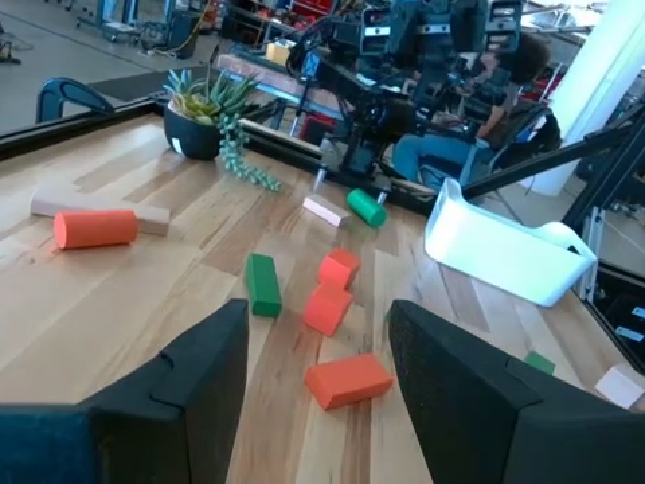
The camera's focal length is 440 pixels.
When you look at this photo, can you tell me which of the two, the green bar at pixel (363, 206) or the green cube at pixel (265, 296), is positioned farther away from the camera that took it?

The green bar

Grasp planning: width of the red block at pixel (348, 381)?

3.2 centimetres

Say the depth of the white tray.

54.6 centimetres

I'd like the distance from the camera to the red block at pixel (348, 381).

31.0 centimetres

